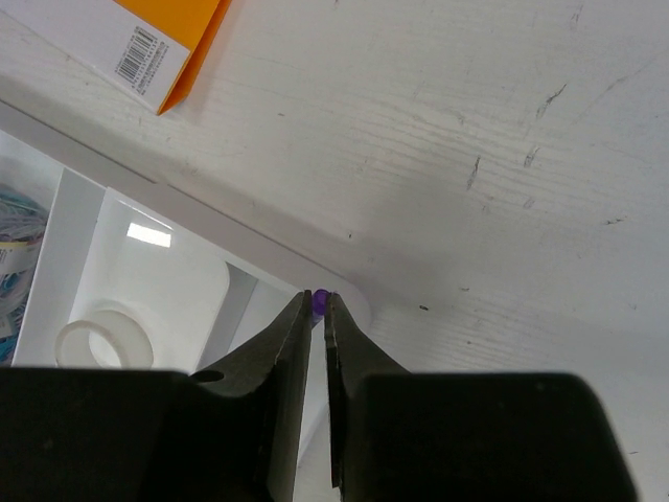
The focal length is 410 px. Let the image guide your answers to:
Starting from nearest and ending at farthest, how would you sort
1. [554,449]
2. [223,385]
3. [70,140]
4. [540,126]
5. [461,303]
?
[554,449] → [223,385] → [540,126] → [461,303] → [70,140]

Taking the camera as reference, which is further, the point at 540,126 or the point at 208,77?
the point at 208,77

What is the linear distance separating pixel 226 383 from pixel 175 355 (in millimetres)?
189

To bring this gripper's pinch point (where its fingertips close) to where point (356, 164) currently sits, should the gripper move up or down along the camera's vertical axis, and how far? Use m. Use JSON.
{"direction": "up", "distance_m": 0.061}

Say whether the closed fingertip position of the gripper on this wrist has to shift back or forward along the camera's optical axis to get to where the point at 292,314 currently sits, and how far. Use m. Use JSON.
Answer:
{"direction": "back", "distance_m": 0.025}

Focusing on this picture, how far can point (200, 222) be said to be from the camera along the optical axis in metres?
0.19

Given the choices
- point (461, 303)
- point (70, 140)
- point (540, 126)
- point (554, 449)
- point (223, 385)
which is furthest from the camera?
point (70, 140)

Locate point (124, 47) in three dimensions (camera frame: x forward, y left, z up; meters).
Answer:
(0.200, 0.104, 0.104)

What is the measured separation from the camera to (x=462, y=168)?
0.19 meters

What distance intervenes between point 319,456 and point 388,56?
0.21 m

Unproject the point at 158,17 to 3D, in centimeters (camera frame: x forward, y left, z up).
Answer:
(19.6, 8.5, 11.6)

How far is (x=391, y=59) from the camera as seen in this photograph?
186 millimetres

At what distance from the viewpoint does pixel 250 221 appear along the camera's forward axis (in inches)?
8.56

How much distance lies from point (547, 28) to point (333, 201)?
0.12m

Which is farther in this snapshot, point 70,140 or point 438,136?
point 70,140

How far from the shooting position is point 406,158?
7.60 inches

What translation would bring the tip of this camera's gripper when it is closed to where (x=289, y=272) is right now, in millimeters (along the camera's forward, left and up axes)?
(35, 14, 10)

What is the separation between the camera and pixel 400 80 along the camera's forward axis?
18.7 cm

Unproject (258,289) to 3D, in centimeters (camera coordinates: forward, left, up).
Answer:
(21.9, 4.1, -1.7)

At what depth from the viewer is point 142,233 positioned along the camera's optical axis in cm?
22.9

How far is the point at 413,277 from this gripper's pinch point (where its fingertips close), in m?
0.07

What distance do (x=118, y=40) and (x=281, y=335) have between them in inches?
7.25

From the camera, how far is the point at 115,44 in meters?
0.20

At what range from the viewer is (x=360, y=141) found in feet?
0.64

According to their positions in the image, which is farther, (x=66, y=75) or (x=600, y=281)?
(x=66, y=75)

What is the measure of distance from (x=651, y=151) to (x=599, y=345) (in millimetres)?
88

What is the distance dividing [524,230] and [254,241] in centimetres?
12.8
